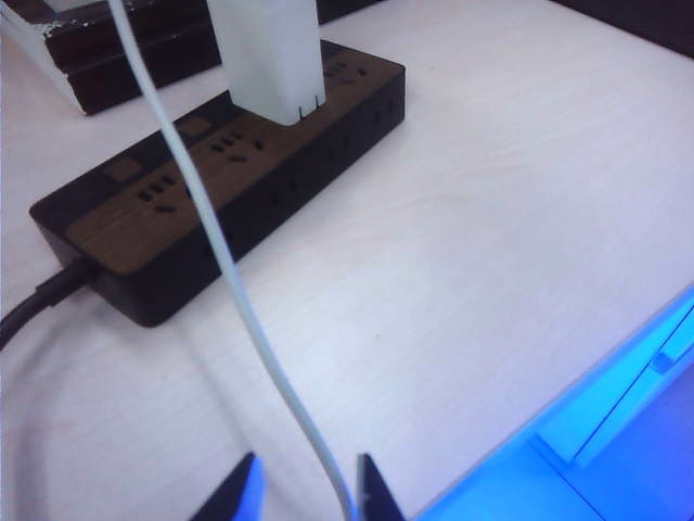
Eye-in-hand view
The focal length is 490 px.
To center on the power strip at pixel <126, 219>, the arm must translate left.
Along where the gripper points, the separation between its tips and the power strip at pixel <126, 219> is one hundred fifteen millimetres.
